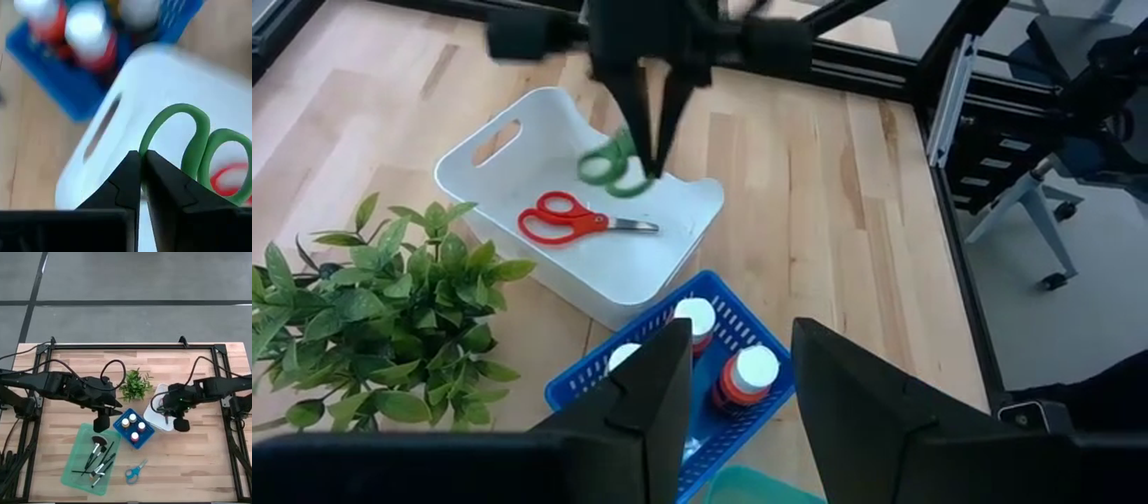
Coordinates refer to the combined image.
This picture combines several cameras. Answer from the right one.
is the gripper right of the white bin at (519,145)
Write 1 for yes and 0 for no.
1
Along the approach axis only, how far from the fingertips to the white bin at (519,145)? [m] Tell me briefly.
0.314 metres ahead.
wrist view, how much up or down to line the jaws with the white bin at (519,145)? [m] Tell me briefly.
Approximately 0.011 metres up.
